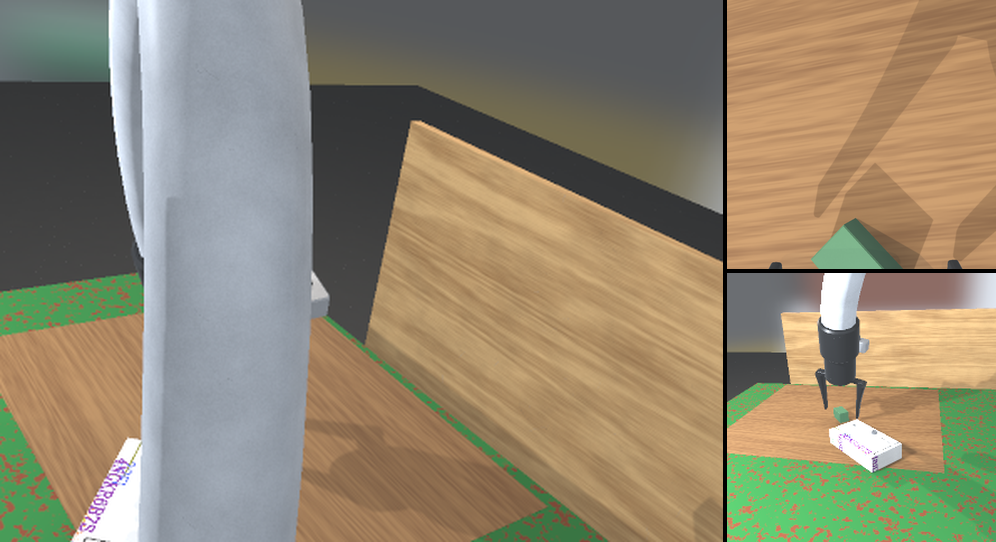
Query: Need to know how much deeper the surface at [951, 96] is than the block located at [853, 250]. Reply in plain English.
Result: Estimated 2.5 centimetres.
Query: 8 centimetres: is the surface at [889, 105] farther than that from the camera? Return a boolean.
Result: True
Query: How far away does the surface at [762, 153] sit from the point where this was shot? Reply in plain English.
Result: It's about 17.2 centimetres away.
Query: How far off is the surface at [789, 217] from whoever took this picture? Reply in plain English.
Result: It's roughly 16.3 centimetres from the lens.
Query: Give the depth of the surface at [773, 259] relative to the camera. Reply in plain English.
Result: 16.1 centimetres.
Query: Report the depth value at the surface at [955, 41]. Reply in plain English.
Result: The camera is 15.7 centimetres from the surface at [955, 41].
